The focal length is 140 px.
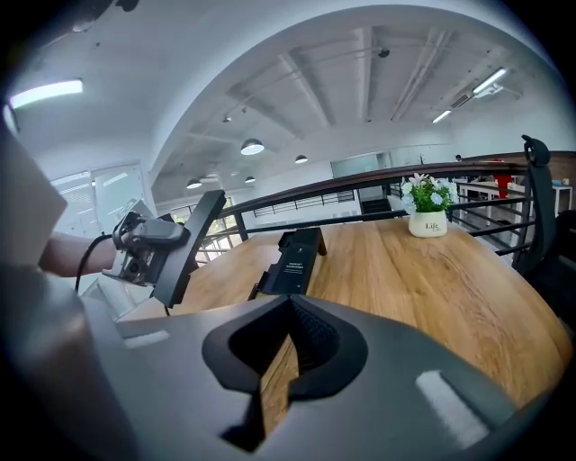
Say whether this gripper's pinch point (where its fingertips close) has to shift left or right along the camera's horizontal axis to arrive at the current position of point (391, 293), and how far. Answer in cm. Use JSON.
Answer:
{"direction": "right", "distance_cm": 19.3}

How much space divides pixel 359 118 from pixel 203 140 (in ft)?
16.026

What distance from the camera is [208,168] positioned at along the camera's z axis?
4543mm

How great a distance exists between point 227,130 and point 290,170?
304.3cm

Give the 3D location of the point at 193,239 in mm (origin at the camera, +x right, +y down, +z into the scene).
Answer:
(-134, 15, 164)

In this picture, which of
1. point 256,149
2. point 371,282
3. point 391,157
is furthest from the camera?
point 391,157

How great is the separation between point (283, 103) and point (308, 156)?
2.476 metres

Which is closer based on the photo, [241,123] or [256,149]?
[256,149]

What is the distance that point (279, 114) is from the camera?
3.230m

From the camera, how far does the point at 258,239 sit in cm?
76.9

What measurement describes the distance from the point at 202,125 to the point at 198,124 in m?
0.100

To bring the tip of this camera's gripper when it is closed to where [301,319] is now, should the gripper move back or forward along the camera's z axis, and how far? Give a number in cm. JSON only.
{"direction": "back", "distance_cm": 2.2}

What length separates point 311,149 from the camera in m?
4.842

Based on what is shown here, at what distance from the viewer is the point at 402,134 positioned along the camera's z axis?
131.17 inches

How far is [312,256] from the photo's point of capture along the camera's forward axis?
11.99 inches

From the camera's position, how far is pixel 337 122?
3.841 metres

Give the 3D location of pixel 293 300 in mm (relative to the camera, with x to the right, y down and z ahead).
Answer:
(2, 54, 96)

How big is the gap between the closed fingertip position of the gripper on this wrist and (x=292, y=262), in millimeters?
205

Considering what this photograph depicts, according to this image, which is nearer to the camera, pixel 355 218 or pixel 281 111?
pixel 355 218

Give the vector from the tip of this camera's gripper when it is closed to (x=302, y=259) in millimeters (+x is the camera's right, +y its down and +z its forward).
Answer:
(33, 18, 197)

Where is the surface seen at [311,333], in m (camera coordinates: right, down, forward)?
(0.013, 0.068, 0.075)

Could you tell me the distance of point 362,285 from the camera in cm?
25.1

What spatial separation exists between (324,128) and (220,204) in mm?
5435

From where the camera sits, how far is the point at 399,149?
375.9cm

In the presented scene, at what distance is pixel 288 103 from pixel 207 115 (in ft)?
6.633

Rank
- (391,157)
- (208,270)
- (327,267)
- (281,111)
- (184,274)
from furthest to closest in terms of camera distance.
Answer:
(391,157)
(281,111)
(208,270)
(327,267)
(184,274)

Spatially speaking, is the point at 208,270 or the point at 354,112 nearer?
the point at 208,270
